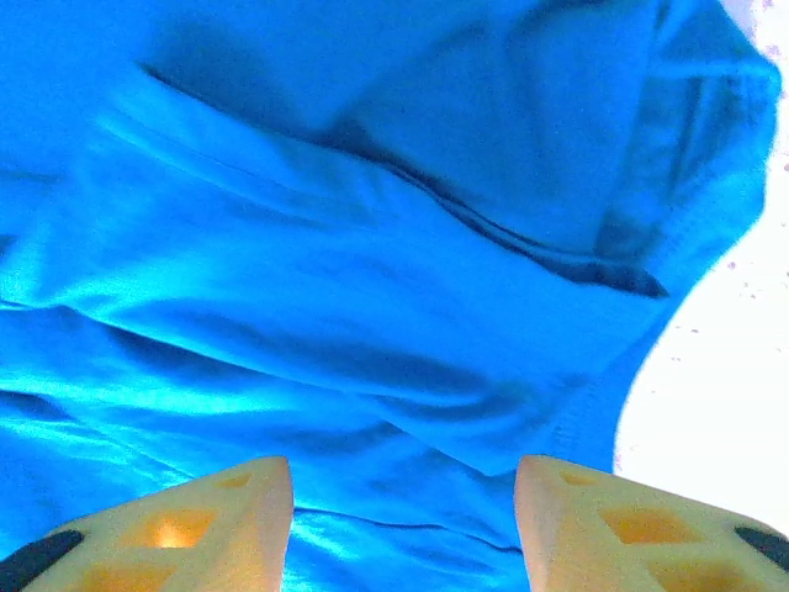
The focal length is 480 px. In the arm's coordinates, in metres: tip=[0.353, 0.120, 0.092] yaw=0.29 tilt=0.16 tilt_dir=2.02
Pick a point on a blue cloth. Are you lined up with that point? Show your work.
Blue cloth: pixel (396, 265)
Where the gripper would land: (408, 335)
Gap right in the picture ≈ -0.004 m
Gap up in the picture ≈ 0.026 m
Picture right, in the arm's axes = (cos(yaw), sin(yaw)) = (cos(0.29), sin(0.29)) = (0.958, 0.286)
Picture up, in the arm's axes = (-sin(yaw), cos(yaw)) = (-0.286, 0.958)
Move = gap right × picture right + gap up × picture up = -0.004 × (0.958, 0.286) + 0.026 × (-0.286, 0.958) = (-0.011, 0.024) m
New position = tip + move = (0.353, 0.120) + (-0.011, 0.024) = (0.342, 0.144) m
Distance to move = √((-0.011)² + 0.024²) = 0.026 m
Lined up (within 0.02 m)? 0.026 ≥ 0.02, so no
